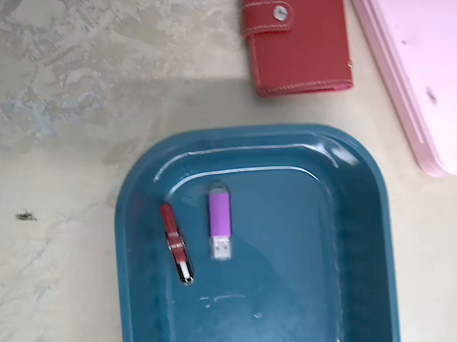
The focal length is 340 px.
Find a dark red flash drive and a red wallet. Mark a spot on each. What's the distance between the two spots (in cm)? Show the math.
Dark red flash drive: at (176, 241), depth: about 23.3 cm
Red wallet: at (296, 14), depth: about 24.3 cm
Offset in the image plane: about 17.4 cm
Depth offset = 24.3 - 23.3 = 1.0 cm
Distance = sqrt(offset in the image plane^2 + depth offset^2) = sqrt(17.4^2 + 1.0^2) = 17.4 cm
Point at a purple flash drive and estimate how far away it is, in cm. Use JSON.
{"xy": [219, 214], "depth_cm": 24.5}
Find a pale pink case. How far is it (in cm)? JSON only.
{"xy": [429, 39], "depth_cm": 24.5}
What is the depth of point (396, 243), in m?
0.28
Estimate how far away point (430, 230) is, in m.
0.28
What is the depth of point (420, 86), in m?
0.25
